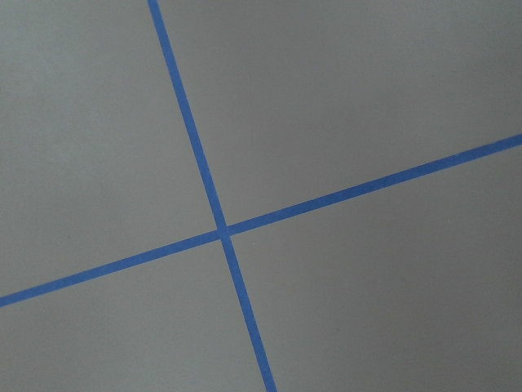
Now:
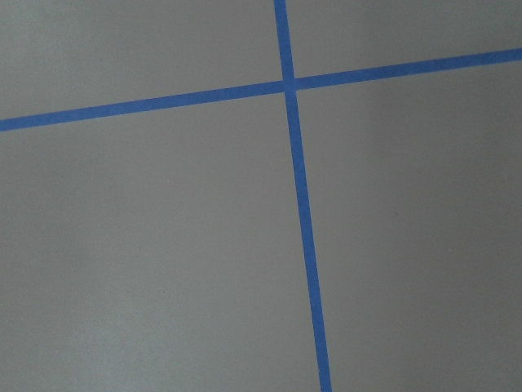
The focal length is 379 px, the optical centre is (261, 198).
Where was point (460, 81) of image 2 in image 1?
[370, 202]
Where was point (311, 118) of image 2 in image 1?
[248, 256]
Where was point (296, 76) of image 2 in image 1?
[228, 224]
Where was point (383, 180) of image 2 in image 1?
[322, 300]
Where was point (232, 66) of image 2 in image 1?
[175, 223]
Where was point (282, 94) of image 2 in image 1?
[219, 241]
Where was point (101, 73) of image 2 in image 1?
[71, 247]
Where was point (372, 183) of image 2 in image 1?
[312, 303]
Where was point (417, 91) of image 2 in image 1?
[334, 218]
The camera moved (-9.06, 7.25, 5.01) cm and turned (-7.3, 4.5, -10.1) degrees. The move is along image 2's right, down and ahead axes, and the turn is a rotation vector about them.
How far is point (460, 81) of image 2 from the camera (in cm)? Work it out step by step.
Same point in image 1: (370, 202)
Lens distortion: small
Without the rotation = (370, 202) rotated by (7.3, -4.5, 10.1) degrees = (341, 170)
Shift in x = 341 - 460 = -119 px
Pixels from centre = 341 - 261 = 80 px
Depth = (focal length · move right - pixels from centre · move ahead) / shift = (379 · (-9.06) - 80 · 5.01) / (-119) = (-3433.74 - 400.8) / (-119) = -3834.54 / (-119) = 32.2 cm
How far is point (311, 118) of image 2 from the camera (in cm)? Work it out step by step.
Same point in image 1: (248, 256)
Lens distortion: small
Without the rotation = (248, 256) rotated by (7.3, -4.5, 10.1) degrees = (213, 202)
Shift in x = 213 - 311 = -98 px
Pixels from centre = 213 - 261 = -48 px
Depth = (focal length · move right - pixels from centre · move ahead) / shift = (379 · (-9.06) - (-48) · 5.01) / (-98) = (-3433.74 - (-240.48)) / (-98) = -3193.26 / (-98) = 32.6 cm
